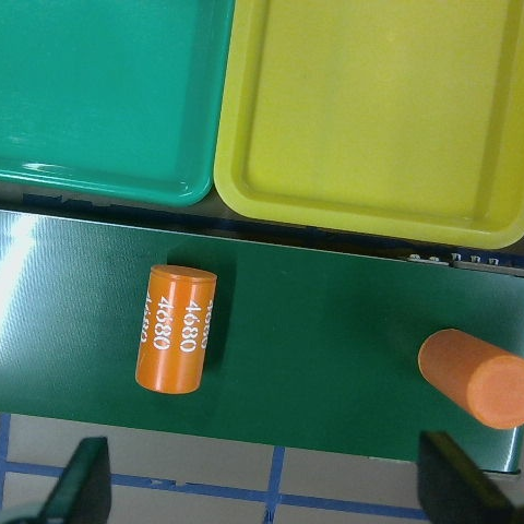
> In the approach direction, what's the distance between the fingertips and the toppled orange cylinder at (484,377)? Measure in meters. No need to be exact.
Still 0.14 meters.
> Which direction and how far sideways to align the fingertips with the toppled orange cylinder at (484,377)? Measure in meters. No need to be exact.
Just about 0.15 meters right.
